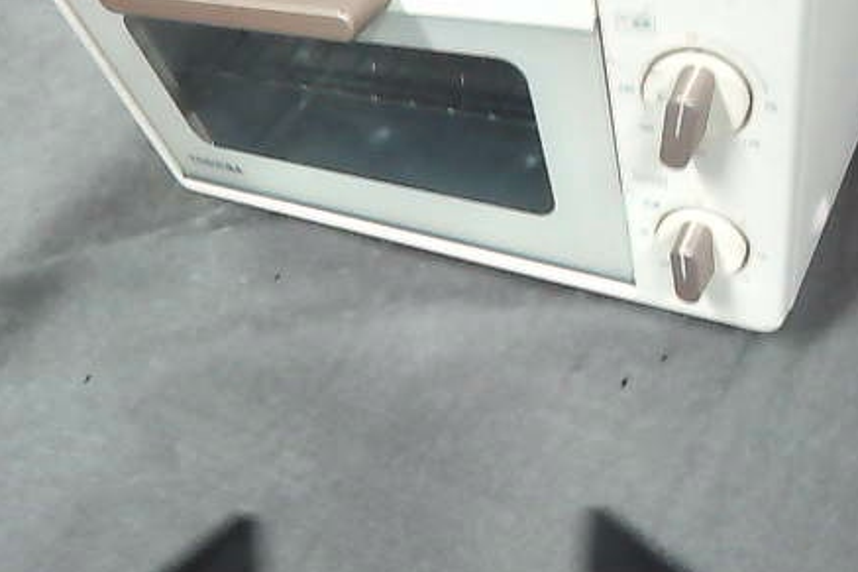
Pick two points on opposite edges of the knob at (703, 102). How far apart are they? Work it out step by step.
Real size ≈ 2.8 cm
Edges: (662, 114), (749, 90)
Apparent size = sqrt((749 - 662)^2 + (114 - 90)^2) = 90 px
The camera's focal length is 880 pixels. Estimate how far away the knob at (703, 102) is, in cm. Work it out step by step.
Distance from the camera = focal length * real size / apparent size = 880 * 2.8 / 90 = 27.4 cm
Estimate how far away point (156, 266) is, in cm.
55.0
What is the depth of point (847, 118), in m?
0.371
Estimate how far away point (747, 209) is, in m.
0.327
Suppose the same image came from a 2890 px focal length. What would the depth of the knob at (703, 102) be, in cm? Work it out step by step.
Distance from the camera = focal length * real size / apparent size = 2890 * 2.8 / 90 = 89.9 cm
